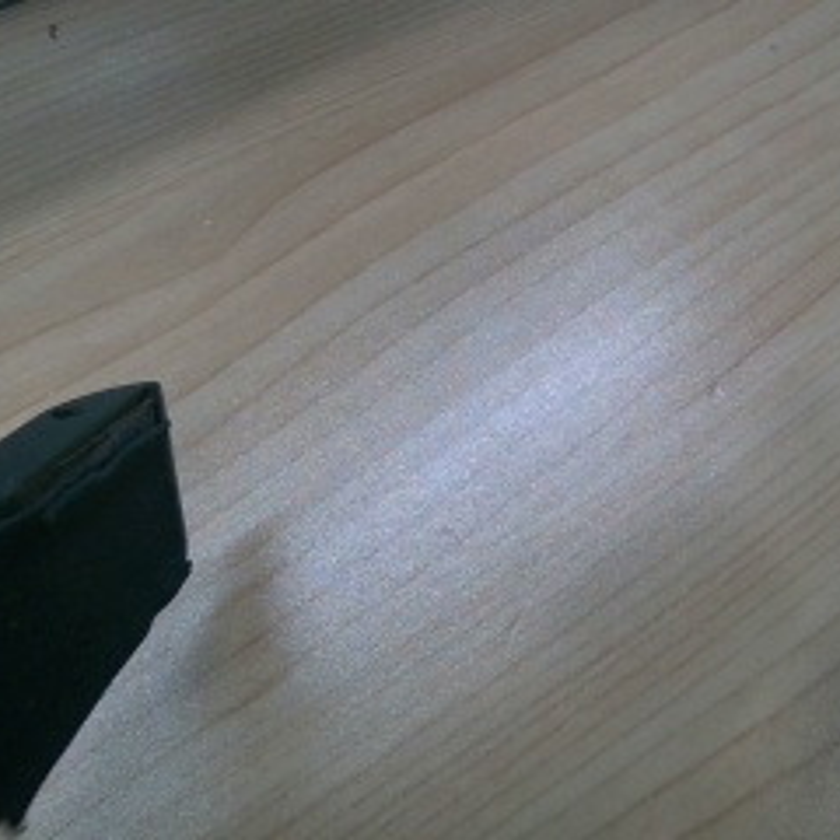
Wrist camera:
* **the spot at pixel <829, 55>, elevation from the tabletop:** 0.0 centimetres.
